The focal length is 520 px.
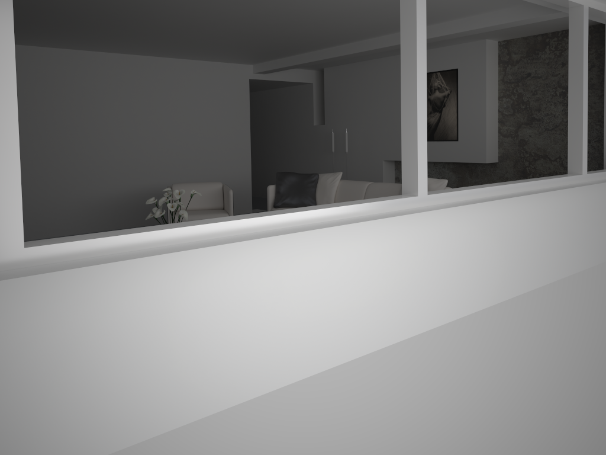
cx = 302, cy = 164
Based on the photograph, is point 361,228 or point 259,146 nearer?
point 361,228

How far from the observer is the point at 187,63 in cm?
806

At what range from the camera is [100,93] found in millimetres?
7252

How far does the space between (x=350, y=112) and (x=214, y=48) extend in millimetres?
2780

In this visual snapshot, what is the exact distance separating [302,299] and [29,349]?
4.17 feet

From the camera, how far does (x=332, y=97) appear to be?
30.4ft

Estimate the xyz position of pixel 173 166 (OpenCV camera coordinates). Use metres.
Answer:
(-1.98, 0.02, 7.96)

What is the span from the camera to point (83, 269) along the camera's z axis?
2.00 m

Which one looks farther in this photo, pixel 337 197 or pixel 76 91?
pixel 76 91

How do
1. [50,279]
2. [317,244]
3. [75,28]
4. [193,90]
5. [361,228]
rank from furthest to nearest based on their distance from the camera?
[193,90] > [75,28] > [361,228] > [317,244] > [50,279]

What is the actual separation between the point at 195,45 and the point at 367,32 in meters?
2.28

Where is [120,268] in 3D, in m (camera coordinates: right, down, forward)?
(-0.73, 0.42, 2.09)

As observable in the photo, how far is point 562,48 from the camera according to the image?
6.36 metres

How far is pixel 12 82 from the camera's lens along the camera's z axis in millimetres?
1558

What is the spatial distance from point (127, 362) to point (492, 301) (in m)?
2.70

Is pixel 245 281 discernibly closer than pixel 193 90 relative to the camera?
Yes

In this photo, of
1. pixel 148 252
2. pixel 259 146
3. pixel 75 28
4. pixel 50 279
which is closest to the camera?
pixel 148 252

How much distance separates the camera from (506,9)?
520 cm

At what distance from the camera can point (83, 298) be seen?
2008 mm

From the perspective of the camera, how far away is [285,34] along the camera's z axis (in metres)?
6.25

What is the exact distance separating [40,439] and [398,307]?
199cm

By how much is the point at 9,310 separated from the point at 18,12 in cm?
407

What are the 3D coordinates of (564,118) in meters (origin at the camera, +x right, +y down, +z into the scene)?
(3.21, -0.56, 6.38)
